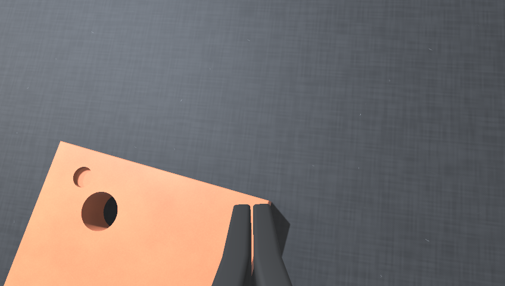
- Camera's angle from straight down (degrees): 14 degrees
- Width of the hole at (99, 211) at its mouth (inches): 1.2 inches
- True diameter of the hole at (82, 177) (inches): 0.6 inches
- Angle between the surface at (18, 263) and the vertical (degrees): 90 degrees
